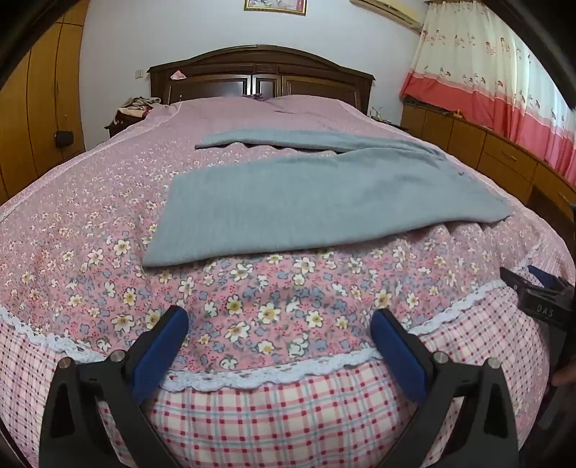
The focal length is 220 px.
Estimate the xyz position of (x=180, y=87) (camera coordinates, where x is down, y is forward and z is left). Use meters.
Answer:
(-1.290, 1.370, 0.816)

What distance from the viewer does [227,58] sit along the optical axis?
134.2cm

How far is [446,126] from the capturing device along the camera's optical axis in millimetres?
1493

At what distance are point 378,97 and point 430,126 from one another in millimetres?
637

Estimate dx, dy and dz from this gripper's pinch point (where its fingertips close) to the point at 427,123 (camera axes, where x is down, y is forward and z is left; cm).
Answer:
(-132.0, 159.5, -155.0)

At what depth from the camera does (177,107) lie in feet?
3.518

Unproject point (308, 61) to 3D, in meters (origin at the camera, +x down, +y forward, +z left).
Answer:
(-1.648, 1.508, -0.256)

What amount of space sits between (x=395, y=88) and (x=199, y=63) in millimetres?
2052

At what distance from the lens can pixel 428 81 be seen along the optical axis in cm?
154.2

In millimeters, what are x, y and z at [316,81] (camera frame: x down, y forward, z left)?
(-1491, 1626, -331)

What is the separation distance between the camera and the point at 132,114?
1054mm

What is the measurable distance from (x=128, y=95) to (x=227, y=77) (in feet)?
2.987

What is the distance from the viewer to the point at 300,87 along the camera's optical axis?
163.3 cm

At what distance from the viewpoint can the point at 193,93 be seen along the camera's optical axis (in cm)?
143.3

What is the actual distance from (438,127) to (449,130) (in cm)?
15.0

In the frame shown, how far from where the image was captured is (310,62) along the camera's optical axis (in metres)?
1.516

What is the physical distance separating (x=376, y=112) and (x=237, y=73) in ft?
4.940

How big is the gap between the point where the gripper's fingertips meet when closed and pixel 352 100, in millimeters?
2335

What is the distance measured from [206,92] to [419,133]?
2.155 metres

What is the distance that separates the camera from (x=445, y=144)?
61.77 inches
